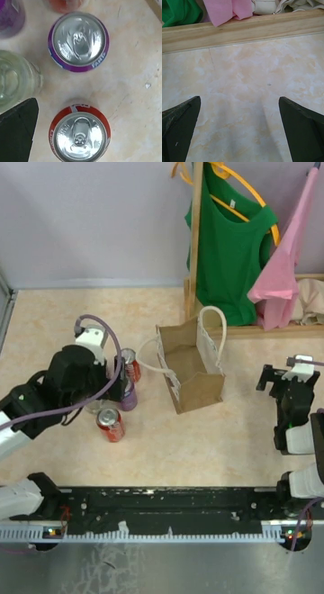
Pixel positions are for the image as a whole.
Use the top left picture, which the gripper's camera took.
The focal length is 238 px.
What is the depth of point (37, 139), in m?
0.339
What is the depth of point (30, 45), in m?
0.341
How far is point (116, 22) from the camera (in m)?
0.357
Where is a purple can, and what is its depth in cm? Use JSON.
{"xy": [79, 42], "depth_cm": 23.8}
